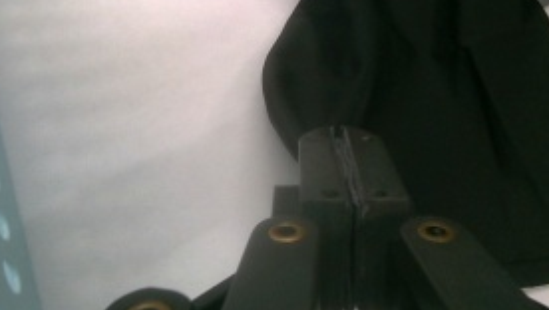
How far apart, point to point, are the surface at (410,165) and the surface at (492,275)? -> 4 inches
Compute the depth of the surface at (189,165) in camera coordinates. -> 6 inches
The surface at (494,213) — depth? -> 6 inches
Seen from the camera, which is farther off, the surface at (492,275) or the surface at (361,20)? -> the surface at (361,20)
